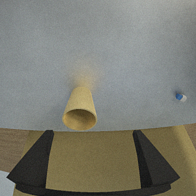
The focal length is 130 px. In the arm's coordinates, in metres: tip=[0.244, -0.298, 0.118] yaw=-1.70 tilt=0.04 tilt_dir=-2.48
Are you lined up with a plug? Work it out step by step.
Plug: pixel (181, 97)
Spot straight below the gripper: (91, 59)
Error right in the image ~ 0.258 m
Error up in the image ~ -0.097 m
Image right, in the arm's axes = (cos(yaw), sin(yaw)) = (cos(-1.70), sin(-1.70)) = (-0.129, -0.992)
Image up, in the arm's axes = (-sin(yaw), cos(yaw)) = (0.992, -0.129)
Move = error right * image right + error up * image up = 0.258 * (-0.129, -0.992) + (-0.097) * (0.992, -0.129) = (-0.130, -0.243) m
Goal = tip + move = (0.244, -0.298) + (-0.130, -0.243) = (0.114, -0.541) m
Distance to move = sqrt((-0.130)**2 + (-0.243)**2) = 0.276 m
Lined up (within 0.02 m)? 0.276 >= 0.02, so no
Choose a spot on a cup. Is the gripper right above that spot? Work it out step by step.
Cup: pixel (80, 116)
Spot straight below the gripper: (91, 59)
Error right in the image ~ -0.027 m
Error up in the image ~ -0.120 m
Image right, in the arm's axes = (cos(yaw), sin(yaw)) = (cos(-1.70), sin(-1.70)) = (-0.129, -0.992)
Image up, in the arm's axes = (-sin(yaw), cos(yaw)) = (0.992, -0.129)
Move = error right * image right + error up * image up = -0.027 * (-0.129, -0.992) + (-0.120) * (0.992, -0.129) = (-0.116, 0.042) m
Goal = tip + move = (0.244, -0.298) + (-0.116, 0.042) = (0.128, -0.256) m
Distance to move = sqrt((-0.116)**2 + 0.042**2) = 0.123 m
Lined up (within 0.02 m)? 0.123 >= 0.02, so no
